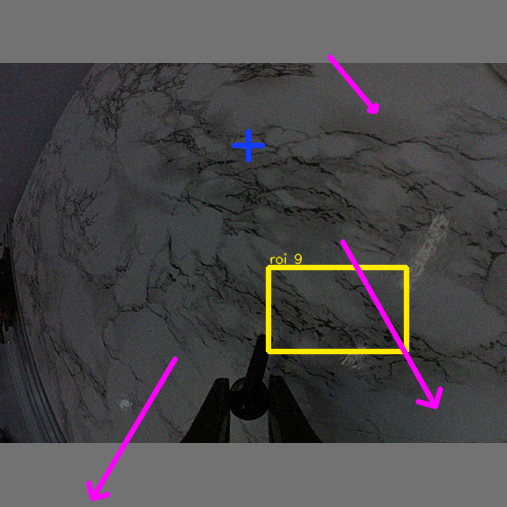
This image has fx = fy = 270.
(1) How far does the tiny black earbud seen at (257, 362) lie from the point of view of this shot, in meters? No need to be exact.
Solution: 0.09 m
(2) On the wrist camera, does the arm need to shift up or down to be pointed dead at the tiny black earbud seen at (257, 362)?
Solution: up
